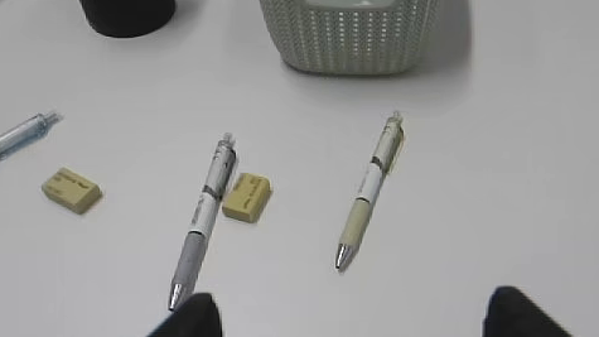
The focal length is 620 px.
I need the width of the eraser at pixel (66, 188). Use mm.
23
